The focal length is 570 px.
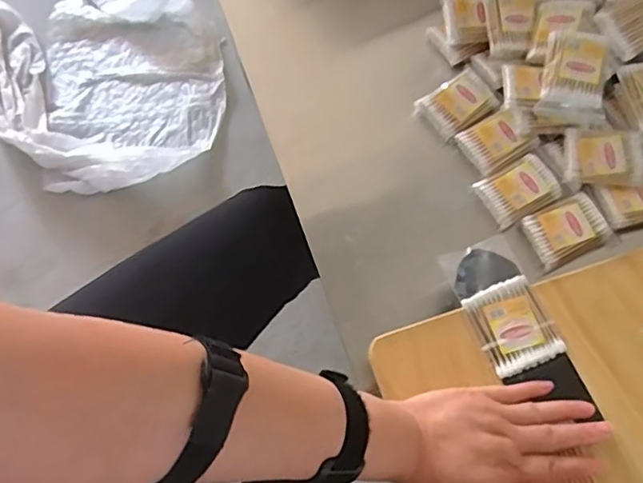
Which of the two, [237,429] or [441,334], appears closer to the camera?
[237,429]

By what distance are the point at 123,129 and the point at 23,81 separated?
0.257 meters

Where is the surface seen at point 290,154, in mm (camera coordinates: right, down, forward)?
(-34, -97, 638)

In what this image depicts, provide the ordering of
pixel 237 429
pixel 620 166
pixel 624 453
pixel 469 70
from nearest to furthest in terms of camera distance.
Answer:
pixel 237 429 → pixel 624 453 → pixel 620 166 → pixel 469 70

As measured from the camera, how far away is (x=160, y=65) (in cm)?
124.1

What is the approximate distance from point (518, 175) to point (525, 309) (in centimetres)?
16.3

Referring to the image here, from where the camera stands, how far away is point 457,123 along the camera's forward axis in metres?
0.618

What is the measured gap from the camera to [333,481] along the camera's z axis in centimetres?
38.2

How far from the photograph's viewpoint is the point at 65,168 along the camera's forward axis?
111.8 cm

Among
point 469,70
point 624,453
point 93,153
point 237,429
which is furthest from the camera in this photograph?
point 93,153

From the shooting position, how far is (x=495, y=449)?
0.426 meters

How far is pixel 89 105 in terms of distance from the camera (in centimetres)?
120.4

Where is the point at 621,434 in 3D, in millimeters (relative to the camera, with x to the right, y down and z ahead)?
(240, 154, 458)

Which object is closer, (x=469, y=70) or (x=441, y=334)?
(x=441, y=334)

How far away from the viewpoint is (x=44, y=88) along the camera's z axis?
3.965ft

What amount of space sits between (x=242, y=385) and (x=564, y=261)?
0.382 meters

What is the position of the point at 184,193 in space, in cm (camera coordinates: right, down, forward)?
(-26.8, -9.4, 111.8)

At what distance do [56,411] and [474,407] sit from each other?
0.318m

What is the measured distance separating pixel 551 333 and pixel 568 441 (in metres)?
0.089

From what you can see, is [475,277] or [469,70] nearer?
[475,277]

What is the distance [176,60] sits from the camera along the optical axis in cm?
124.4

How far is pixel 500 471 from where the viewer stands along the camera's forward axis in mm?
419

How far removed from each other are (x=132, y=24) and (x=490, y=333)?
110.3cm
